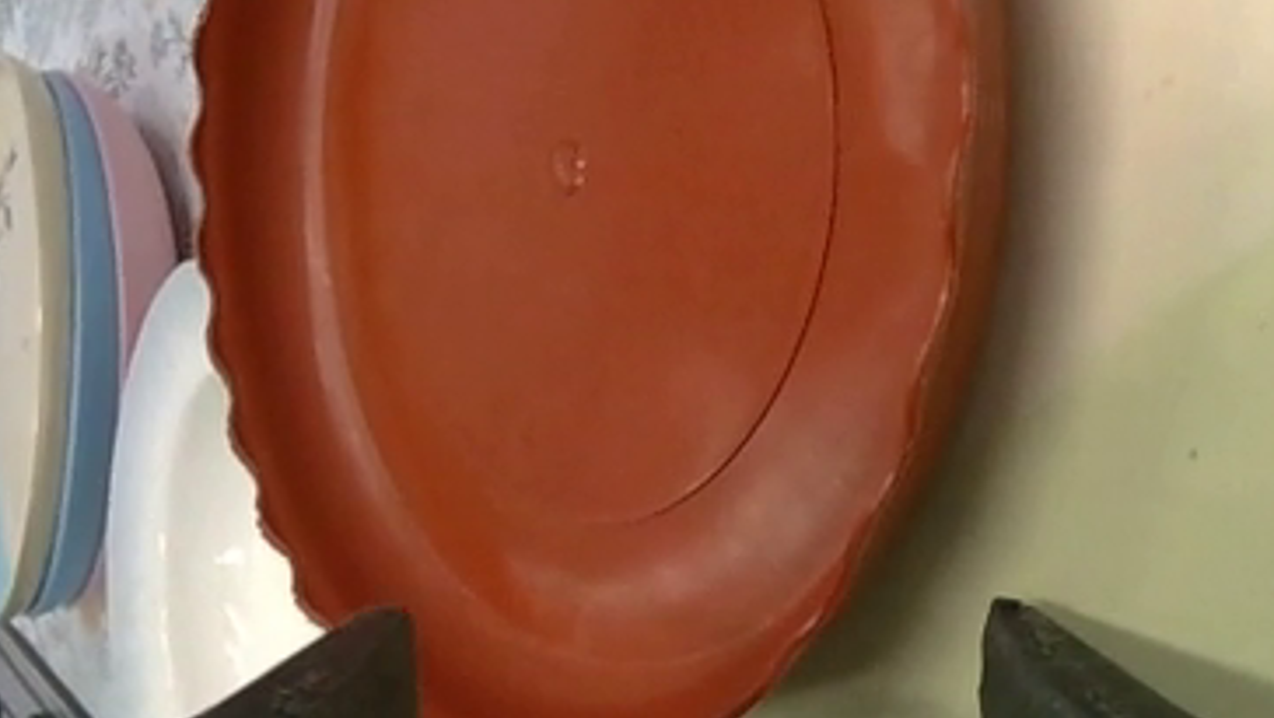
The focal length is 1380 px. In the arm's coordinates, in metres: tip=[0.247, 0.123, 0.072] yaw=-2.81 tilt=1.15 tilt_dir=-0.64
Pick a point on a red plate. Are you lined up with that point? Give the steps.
Red plate: at (607, 68)
Spot straight below the gripper: (808, 624)
Offset right in the picture: about -0.045 m
Offset up in the picture: about 0.074 m
Picture right, in the arm's axes = (cos(yaw), sin(yaw)) = (cos(-2.81), sin(-2.81)) = (-0.946, -0.326)
Picture up, in the arm's axes = (-sin(yaw), cos(yaw)) = (0.326, -0.946)
Move = offset right * picture right + offset up * picture up = -0.045 * (-0.946, -0.326) + 0.074 * (0.326, -0.946) = (0.067, -0.055) m
Target = tip + move = (0.247, 0.123) + (0.067, -0.055) = (0.314, 0.068) m
Length of the move = sqrt(0.067^2 + (-0.055)^2) = 0.087 m
Lined up (within 0.02 m)? 0.087 >= 0.02, so no
